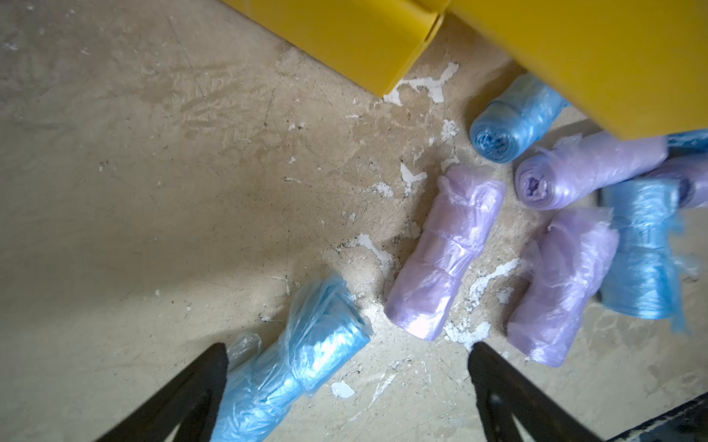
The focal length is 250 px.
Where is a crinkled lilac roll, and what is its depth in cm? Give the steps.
Position in the image: (569, 258)
Opposite edges: (521, 351), (592, 207)
Size in pixels = sqrt((592 - 521)^2 + (351 - 207)^2) = 161 px
True size: about 10.5 cm
Depth = focal length * true size / size in pixels = 250 * 10.5 / 161 = 16.3 cm
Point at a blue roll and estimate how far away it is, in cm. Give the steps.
Position in the image: (514, 122)
Opposite edges: (495, 99), (537, 140)
Size in pixels = sqrt((537 - 495)^2 + (140 - 99)^2) = 59 px
True size: about 3.6 cm
Depth = focal length * true size / size in pixels = 250 * 3.6 / 59 = 15.3 cm
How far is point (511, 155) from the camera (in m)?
0.161
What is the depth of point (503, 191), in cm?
14.8
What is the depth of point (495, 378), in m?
0.079
